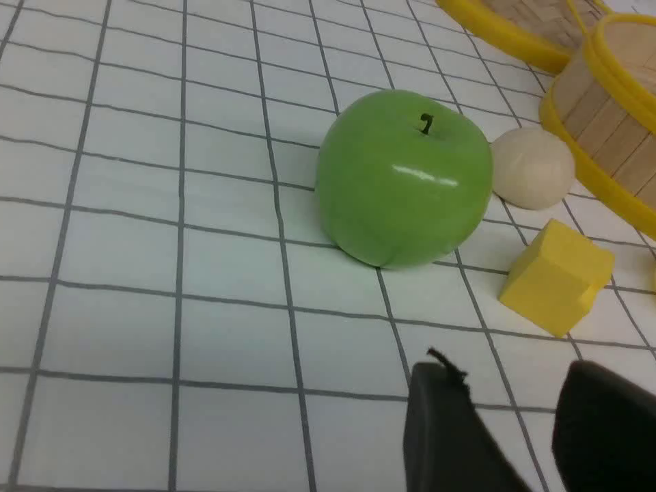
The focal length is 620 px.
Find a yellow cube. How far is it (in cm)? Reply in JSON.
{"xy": [555, 276], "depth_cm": 27.9}
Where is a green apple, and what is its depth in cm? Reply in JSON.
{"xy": [404, 178], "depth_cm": 24.2}
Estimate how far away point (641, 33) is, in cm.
47.9
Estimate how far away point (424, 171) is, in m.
0.243
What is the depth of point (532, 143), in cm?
35.0
